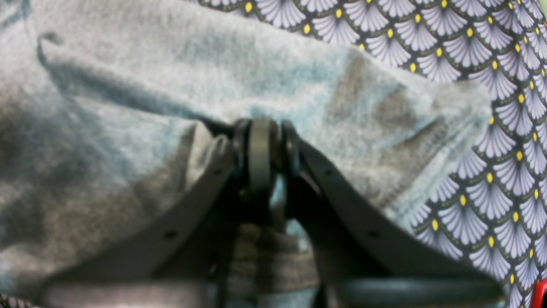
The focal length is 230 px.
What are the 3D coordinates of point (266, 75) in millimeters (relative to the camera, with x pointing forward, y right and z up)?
(130, -4, 44)

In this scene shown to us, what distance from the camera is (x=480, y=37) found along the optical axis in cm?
16.9

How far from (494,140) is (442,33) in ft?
0.273

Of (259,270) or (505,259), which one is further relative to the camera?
(505,259)

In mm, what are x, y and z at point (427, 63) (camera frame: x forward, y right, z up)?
(161, 107, 63)

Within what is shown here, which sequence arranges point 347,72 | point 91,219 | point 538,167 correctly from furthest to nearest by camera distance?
point 538,167
point 347,72
point 91,219

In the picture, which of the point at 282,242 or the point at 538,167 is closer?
the point at 282,242

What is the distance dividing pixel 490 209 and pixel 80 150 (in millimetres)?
227

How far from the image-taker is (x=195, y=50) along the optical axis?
130 mm

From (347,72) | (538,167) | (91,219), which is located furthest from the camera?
(538,167)

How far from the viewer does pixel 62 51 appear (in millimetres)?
105

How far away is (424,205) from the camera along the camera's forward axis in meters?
0.142

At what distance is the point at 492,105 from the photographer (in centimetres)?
15.9

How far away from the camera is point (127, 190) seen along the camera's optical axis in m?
0.100

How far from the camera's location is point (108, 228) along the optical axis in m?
0.097

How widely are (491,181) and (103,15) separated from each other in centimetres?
25.5

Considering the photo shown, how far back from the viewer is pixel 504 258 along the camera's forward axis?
14.3cm

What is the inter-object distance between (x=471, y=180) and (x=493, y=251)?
4.5 centimetres

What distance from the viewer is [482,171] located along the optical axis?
5.93 inches

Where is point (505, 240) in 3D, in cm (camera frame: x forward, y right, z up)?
(14.5, 14.7, -5.4)

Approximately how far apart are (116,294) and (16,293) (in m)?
0.103

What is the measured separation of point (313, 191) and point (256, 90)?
2.93 inches

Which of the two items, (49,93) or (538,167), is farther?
(538,167)
